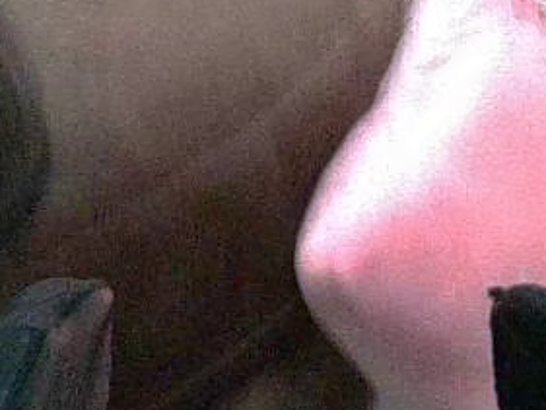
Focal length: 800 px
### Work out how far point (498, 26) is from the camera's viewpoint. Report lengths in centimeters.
~43.7 centimetres

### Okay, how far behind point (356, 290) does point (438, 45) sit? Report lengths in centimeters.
~8.7 centimetres

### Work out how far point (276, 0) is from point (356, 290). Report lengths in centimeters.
~16.5 centimetres

